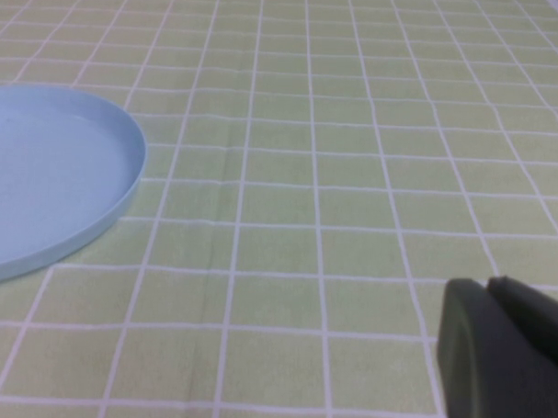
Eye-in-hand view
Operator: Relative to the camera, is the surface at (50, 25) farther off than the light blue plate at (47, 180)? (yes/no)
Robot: yes
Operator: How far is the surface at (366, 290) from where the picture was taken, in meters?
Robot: approximately 0.307 m
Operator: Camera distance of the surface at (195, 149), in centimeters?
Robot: approximately 40.8 cm
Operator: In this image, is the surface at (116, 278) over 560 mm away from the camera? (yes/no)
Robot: no
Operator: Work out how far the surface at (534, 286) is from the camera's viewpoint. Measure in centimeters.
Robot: approximately 31.7 cm
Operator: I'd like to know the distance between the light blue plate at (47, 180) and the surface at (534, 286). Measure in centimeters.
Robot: approximately 30.8 cm
